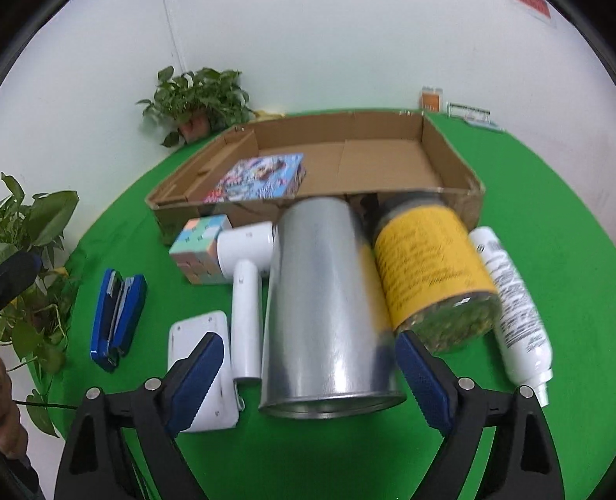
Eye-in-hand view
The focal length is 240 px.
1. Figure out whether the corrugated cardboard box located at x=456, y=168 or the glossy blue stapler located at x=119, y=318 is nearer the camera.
Depth-wise, of the glossy blue stapler located at x=119, y=318 and the corrugated cardboard box located at x=456, y=168, the nearer is the glossy blue stapler.
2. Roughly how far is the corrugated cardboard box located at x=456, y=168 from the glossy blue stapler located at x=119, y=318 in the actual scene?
The corrugated cardboard box located at x=456, y=168 and the glossy blue stapler located at x=119, y=318 sit about 47.9 cm from each other.
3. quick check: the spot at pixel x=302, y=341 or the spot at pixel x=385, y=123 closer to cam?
Measured from the camera, the closer of the spot at pixel x=302, y=341 and the spot at pixel x=385, y=123 is the spot at pixel x=302, y=341.
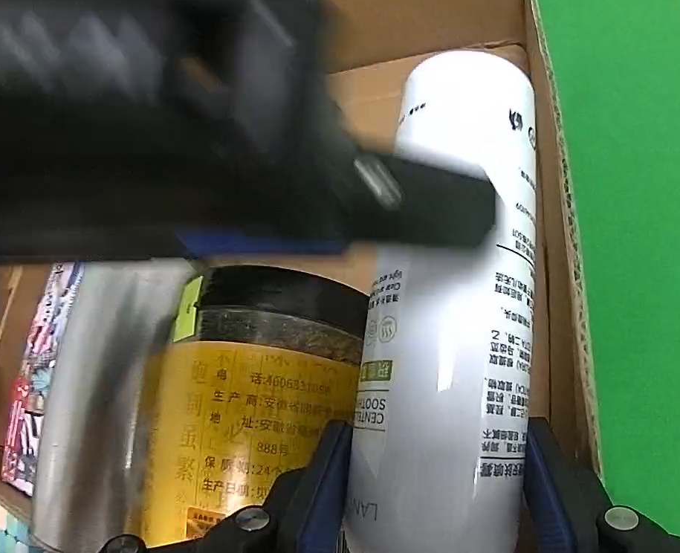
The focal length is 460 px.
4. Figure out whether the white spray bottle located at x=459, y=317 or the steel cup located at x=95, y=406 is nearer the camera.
Depth-wise, of the steel cup located at x=95, y=406 and the white spray bottle located at x=459, y=317, the nearer is the white spray bottle.
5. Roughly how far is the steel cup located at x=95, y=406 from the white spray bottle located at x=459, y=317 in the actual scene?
The steel cup located at x=95, y=406 and the white spray bottle located at x=459, y=317 sit about 15.8 cm from each other.
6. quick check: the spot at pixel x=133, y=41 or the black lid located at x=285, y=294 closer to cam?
Measured from the camera, the closer of the spot at pixel x=133, y=41 and the black lid located at x=285, y=294 is the spot at pixel x=133, y=41.
